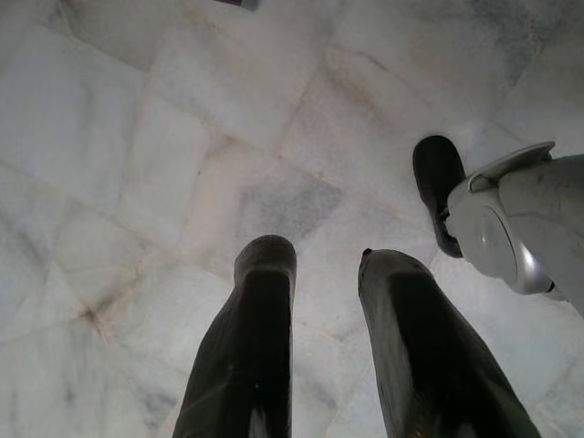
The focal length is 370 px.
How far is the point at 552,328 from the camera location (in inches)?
23.88

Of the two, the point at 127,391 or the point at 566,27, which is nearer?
the point at 566,27

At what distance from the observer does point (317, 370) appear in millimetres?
686

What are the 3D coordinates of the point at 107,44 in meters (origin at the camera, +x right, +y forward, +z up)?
(-0.344, 0.669, 0.316)

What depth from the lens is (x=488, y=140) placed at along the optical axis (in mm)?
577

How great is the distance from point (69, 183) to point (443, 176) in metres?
0.692

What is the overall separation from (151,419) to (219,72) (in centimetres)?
71.1

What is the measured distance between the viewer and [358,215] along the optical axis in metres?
0.629

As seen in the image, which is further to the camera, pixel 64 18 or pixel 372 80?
pixel 64 18

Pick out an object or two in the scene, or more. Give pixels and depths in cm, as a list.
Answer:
- marble floor (164, 118): 66.7 cm

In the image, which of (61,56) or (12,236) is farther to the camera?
(12,236)

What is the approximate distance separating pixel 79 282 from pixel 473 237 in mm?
750

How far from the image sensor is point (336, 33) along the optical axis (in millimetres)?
592

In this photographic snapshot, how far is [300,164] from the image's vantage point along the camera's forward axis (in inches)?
24.95

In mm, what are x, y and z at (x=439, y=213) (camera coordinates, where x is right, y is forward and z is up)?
(222, 577, 7)

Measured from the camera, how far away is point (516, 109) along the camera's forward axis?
0.564 metres

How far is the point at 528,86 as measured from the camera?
556 mm

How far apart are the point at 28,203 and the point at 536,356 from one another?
0.997m
